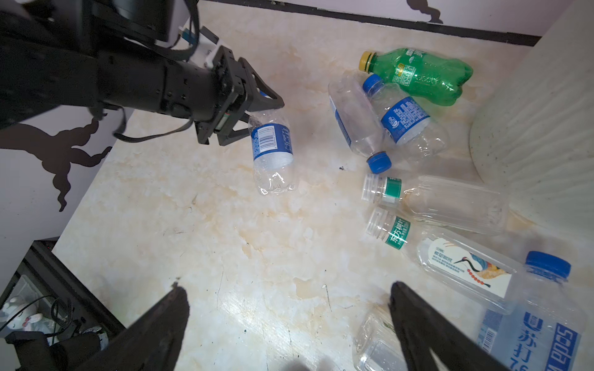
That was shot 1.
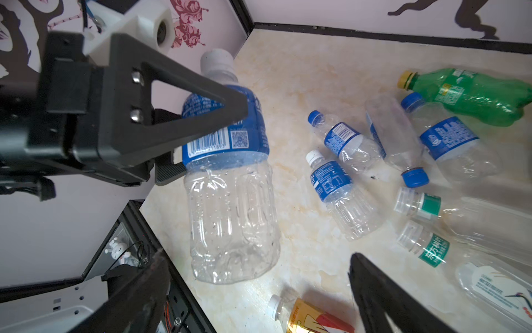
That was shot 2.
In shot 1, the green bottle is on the right.
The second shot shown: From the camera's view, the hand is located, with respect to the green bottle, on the left.
